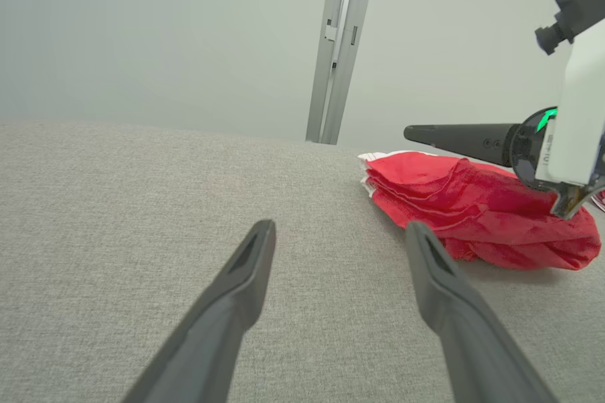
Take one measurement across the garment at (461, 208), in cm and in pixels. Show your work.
Physical span: about 19.8 cm
Edge pixels: (371, 193), (598, 233)
Span in the image = sqrt((598 - 371)^2 + (233 - 193)^2) = 230 px
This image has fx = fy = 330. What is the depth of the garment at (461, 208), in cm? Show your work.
Depth = focal length * physical span / span in the image = 330 * 19.8 / 230 = 28.4 cm
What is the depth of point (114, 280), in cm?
21.0
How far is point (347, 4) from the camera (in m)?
0.634
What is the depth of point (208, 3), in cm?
60.0
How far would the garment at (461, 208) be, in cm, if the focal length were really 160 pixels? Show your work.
Depth = focal length * physical span / span in the image = 160 * 19.8 / 230 = 13.8 cm
